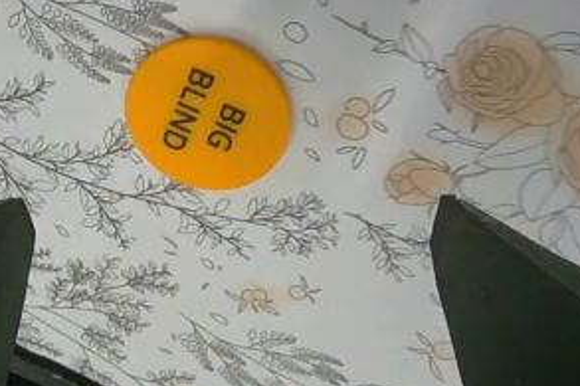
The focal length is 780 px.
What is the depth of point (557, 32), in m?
0.196
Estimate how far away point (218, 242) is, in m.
0.249
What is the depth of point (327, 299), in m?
0.252
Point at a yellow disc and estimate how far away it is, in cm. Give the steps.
Position in the image: (206, 103)
Endpoints: (127, 112), (290, 112)
Size in the image = 290 - 127 = 163 px
Physical size ≈ 4.8 cm
Distance from the camera = focal length · physical size / size in the image = 780 · 4.8 / 163 = 23.0 cm
